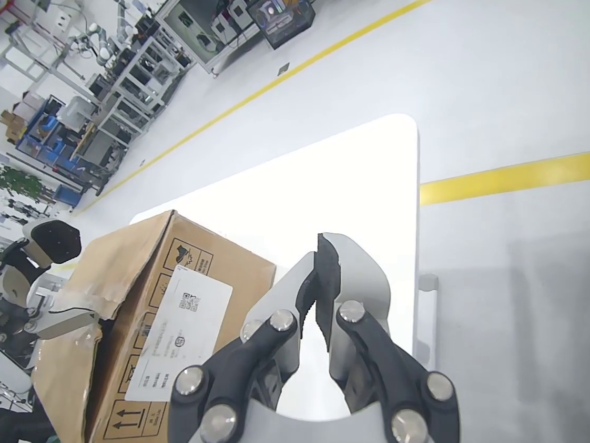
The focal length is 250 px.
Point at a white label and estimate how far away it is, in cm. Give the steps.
Pixel: (181, 339)
Endpoints: (158, 401), (205, 275)
Size in the image = √((205 - 158)² + (401 - 275)²) = 134 px
Real size ≈ 13.3 cm
Distance from the camera = focal length · real size / size in the image = 250 · 13.3 / 134 = 24.8 cm
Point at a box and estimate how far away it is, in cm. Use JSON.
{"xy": [83, 372], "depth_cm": 22.1}
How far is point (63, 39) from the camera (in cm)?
377.6
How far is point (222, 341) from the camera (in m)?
0.305
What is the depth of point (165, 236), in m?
0.250
